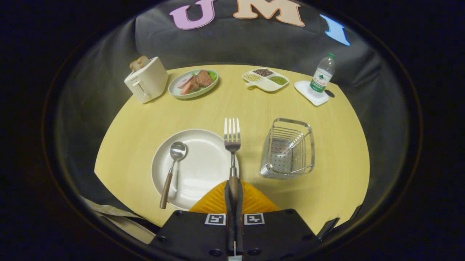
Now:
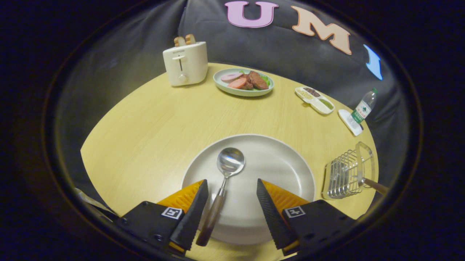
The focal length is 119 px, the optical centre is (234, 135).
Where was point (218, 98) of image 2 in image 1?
[175, 104]
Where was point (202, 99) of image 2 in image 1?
[163, 109]
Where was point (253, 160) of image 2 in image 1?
[193, 148]
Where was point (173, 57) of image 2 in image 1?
[132, 84]
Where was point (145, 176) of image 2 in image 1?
[139, 172]
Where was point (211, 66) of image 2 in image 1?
[171, 73]
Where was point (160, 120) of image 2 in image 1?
[139, 132]
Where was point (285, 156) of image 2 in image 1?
[216, 141]
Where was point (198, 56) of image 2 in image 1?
[151, 76]
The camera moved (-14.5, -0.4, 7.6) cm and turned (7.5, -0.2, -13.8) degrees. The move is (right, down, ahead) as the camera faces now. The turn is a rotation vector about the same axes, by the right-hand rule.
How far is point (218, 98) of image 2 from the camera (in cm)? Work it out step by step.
Same point in image 1: (175, 104)
Lens distortion: too large to triangulate
Depth ≈ 33.4 cm
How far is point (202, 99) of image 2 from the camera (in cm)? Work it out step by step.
Same point in image 1: (163, 109)
Lens distortion: too large to triangulate
Depth ≈ 32.6 cm
